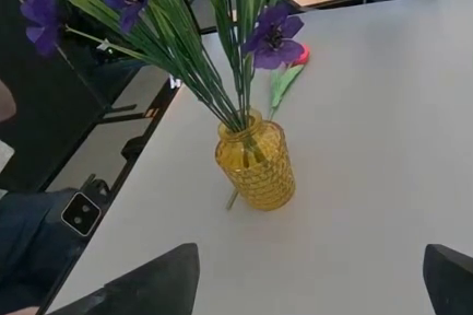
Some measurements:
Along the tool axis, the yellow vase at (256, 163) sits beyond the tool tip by 23 cm.
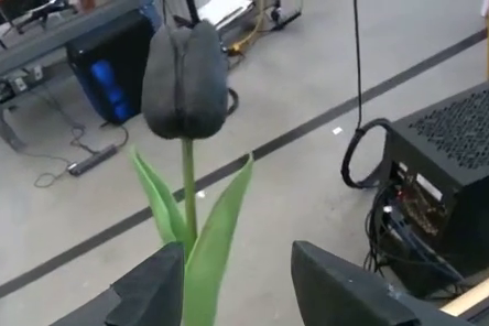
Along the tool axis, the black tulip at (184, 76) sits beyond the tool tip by 4 cm.
